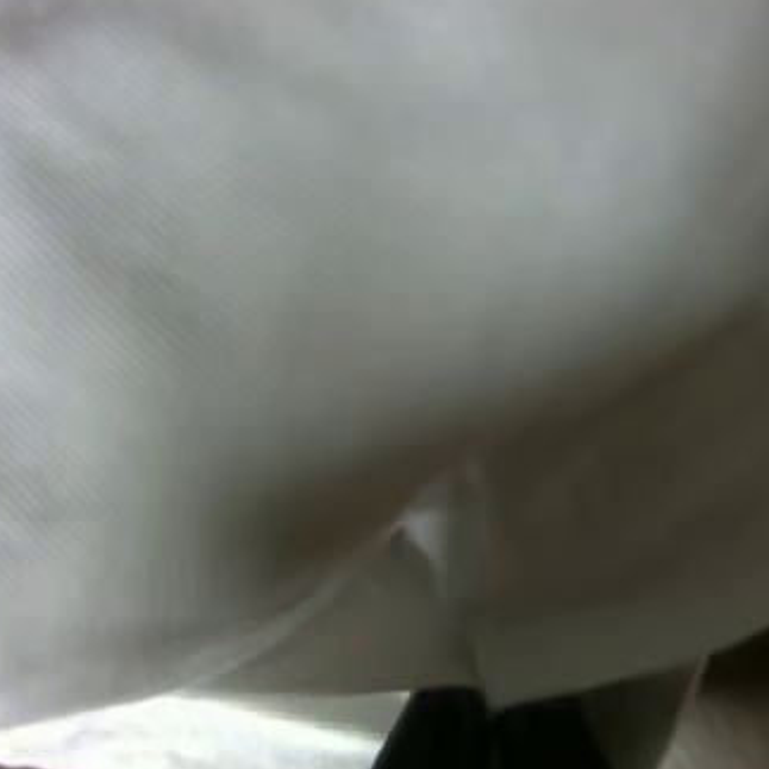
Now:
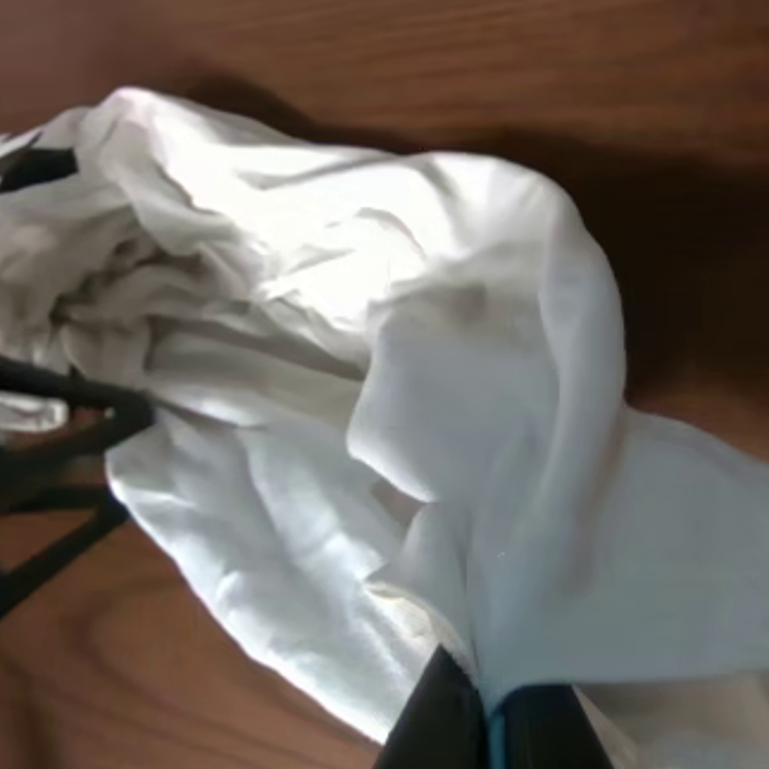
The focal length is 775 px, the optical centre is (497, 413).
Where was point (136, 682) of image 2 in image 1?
out of view
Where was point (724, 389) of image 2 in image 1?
out of view
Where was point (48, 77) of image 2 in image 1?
out of view
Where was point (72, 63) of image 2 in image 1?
out of view
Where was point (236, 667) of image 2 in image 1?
out of view
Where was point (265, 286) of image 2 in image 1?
out of view
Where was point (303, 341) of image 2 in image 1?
out of view
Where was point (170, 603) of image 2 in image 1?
out of view
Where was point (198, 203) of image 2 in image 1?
out of view
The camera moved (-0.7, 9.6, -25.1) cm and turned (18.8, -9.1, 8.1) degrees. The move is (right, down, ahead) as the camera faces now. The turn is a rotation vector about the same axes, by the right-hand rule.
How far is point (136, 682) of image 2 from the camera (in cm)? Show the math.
Match in image 1: out of view, so can't triangulate
Depth by eye ≈ 40.3 cm
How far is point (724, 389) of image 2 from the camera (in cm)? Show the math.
Match in image 1: out of view, so can't triangulate
Depth by eye ≈ 30.8 cm
